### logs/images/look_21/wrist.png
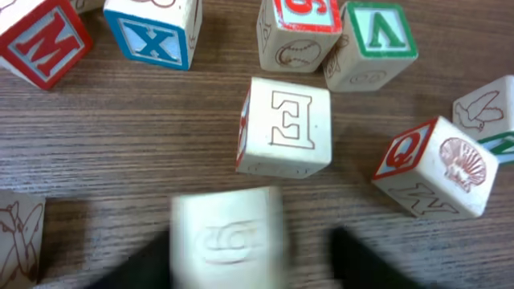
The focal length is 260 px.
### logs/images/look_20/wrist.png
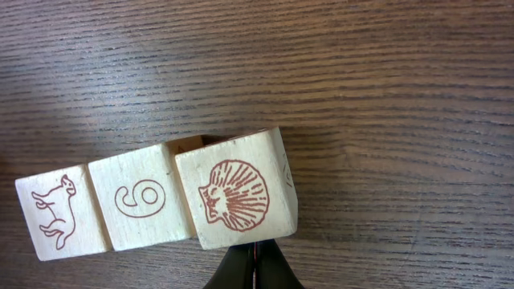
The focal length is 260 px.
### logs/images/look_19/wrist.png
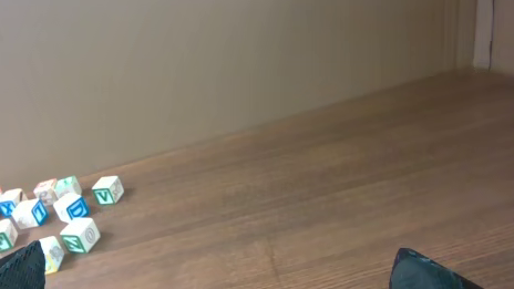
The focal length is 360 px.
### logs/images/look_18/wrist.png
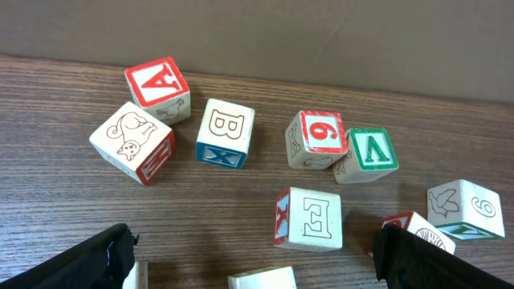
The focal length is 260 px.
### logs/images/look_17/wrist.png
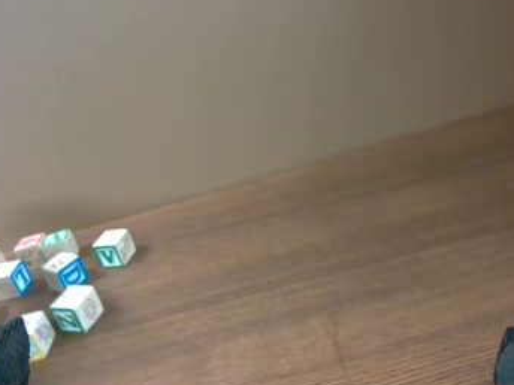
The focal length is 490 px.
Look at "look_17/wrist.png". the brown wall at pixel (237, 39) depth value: 57 centimeters
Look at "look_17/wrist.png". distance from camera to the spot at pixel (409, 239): 44 centimeters
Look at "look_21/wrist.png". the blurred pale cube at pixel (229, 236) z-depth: 8 centimeters
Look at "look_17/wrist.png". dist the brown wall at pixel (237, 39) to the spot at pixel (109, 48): 15 centimeters
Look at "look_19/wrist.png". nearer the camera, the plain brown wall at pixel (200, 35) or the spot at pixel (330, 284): the spot at pixel (330, 284)
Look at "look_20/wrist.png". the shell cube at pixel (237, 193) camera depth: 7 centimeters
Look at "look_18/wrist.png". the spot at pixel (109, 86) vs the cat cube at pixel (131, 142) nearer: the cat cube at pixel (131, 142)
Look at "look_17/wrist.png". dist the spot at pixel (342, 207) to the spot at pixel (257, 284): 14 centimeters
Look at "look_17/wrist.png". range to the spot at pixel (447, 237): 43 centimeters
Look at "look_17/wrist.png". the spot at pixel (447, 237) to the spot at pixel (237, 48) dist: 32 centimeters
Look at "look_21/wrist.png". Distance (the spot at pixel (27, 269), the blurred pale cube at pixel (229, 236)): 7 centimeters
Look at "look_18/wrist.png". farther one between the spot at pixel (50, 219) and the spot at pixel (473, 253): the spot at pixel (473, 253)
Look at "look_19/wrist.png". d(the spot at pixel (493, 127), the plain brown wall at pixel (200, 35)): 43 centimeters
